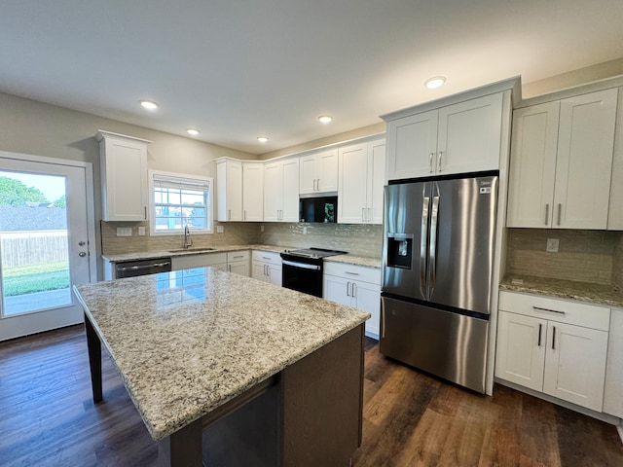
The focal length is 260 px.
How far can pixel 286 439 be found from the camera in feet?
3.26

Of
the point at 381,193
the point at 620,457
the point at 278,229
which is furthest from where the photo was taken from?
the point at 278,229

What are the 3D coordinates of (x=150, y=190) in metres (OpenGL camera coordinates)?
(-2.35, 0.63, -3.73)

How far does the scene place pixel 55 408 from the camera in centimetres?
184

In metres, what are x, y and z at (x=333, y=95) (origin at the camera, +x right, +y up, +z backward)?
(0.23, 1.43, -2.65)

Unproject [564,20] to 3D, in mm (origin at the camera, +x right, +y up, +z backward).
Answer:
(1602, 1348, -1617)

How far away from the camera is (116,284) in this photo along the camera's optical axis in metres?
1.83

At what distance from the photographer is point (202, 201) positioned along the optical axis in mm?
4359

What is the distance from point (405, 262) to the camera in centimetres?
239

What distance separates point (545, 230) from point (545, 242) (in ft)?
0.37

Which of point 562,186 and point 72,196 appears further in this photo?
point 72,196

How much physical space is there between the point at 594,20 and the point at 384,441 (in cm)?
298

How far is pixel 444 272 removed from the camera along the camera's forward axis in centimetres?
214

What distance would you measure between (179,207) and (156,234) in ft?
1.82

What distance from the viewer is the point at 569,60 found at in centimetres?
203

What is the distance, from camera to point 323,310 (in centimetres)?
137

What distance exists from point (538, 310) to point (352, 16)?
2.45 m

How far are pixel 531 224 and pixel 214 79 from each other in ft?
9.92

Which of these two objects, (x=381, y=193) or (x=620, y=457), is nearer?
(x=620, y=457)

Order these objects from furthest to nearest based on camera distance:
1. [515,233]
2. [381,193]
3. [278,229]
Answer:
1. [278,229]
2. [381,193]
3. [515,233]

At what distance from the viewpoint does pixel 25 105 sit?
9.09ft

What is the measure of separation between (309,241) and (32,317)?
3.56m

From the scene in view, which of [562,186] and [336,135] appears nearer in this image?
[562,186]
